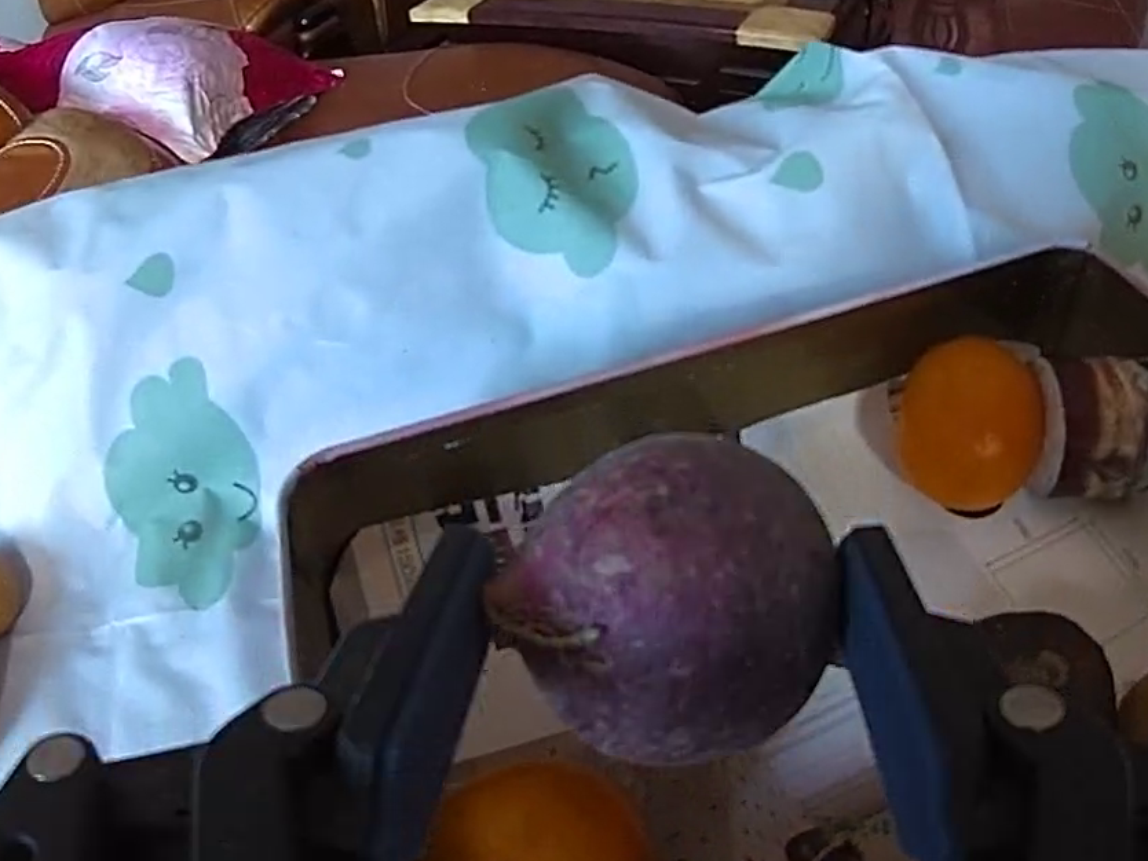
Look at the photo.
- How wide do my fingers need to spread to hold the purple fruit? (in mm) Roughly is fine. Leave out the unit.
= 43
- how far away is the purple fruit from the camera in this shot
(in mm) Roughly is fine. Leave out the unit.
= 95
